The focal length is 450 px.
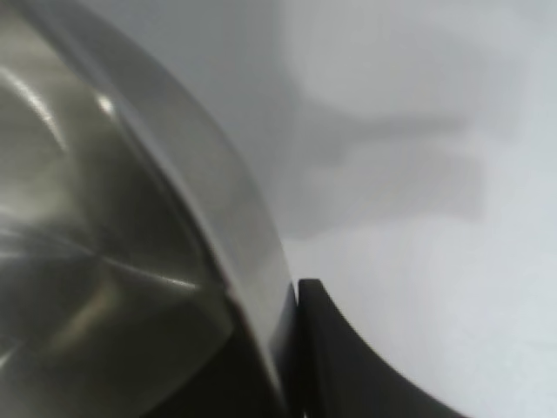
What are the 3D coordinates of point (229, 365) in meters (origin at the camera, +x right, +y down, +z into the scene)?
(-0.009, 0.029, 0.078)

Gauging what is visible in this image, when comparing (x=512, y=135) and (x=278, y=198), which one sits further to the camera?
(x=278, y=198)

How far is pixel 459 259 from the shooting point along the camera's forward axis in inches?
6.77

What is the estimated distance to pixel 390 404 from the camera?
0.07 m

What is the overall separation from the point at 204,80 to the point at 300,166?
0.183 ft

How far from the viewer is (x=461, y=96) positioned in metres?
0.17

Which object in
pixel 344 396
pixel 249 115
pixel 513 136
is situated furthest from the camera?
pixel 249 115

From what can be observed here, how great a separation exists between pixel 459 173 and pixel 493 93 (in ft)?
0.10

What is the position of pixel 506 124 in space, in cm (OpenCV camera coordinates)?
(8.1, -2.7, 16.2)

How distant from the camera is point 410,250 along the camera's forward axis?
0.580 feet

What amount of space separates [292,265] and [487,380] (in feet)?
0.29

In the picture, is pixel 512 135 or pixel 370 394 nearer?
pixel 370 394

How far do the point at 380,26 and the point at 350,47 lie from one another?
0.043 feet

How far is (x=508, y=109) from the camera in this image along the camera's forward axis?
0.529 feet

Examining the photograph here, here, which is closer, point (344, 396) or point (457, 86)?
point (344, 396)

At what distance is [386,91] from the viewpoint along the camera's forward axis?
0.17 meters

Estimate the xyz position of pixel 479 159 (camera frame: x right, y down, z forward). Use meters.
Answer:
(0.073, -0.015, 0.166)

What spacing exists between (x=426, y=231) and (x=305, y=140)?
2.34 inches

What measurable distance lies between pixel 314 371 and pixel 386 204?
0.357 ft

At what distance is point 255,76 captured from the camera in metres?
0.18

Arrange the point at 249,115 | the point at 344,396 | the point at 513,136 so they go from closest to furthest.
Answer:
the point at 344,396, the point at 513,136, the point at 249,115

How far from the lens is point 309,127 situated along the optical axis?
18.2cm

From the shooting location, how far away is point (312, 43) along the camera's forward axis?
17.8cm
